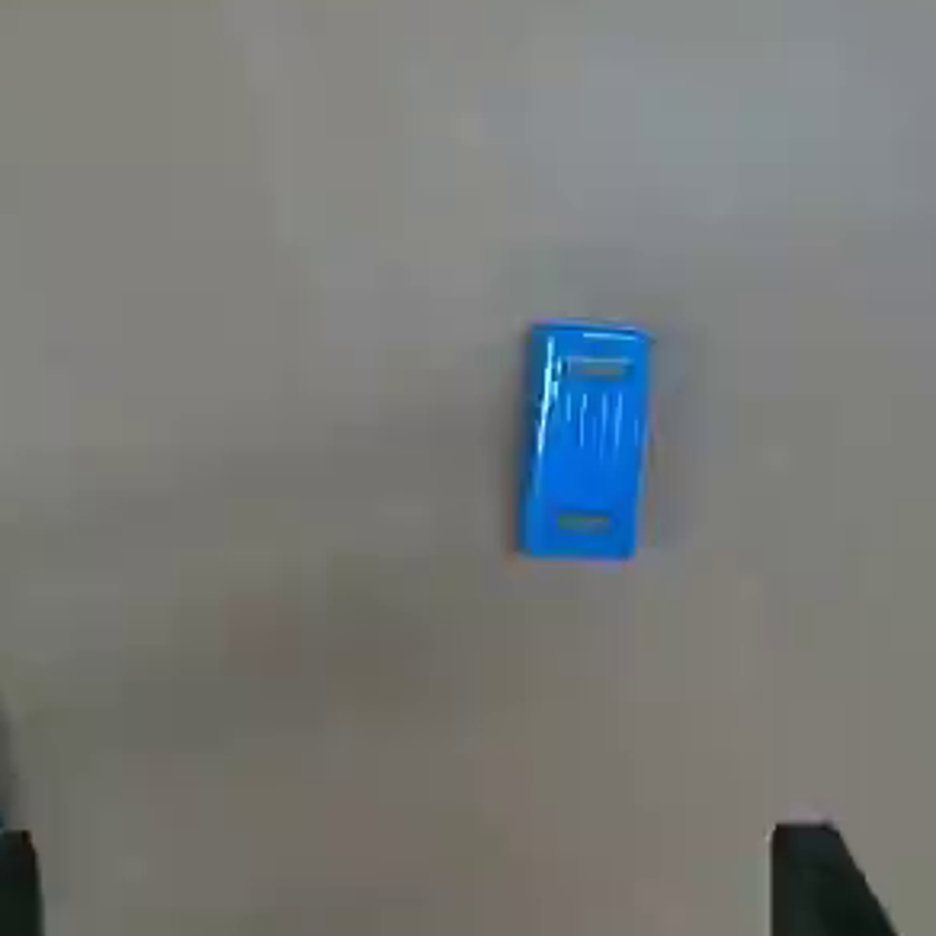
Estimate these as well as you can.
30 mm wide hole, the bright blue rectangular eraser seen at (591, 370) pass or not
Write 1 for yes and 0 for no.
0

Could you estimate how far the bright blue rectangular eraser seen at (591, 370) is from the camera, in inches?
22

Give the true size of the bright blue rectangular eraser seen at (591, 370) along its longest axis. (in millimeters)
107

